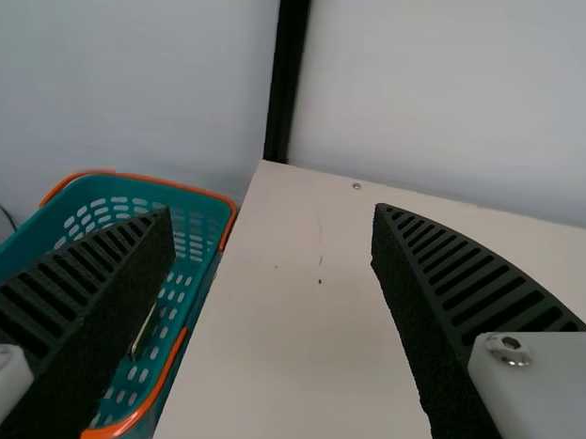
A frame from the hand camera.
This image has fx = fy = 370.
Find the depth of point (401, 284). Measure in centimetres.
about 11 cm
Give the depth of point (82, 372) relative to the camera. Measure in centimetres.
about 8 cm
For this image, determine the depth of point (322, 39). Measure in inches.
about 20 in
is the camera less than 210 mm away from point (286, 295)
no
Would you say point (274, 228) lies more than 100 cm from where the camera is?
no
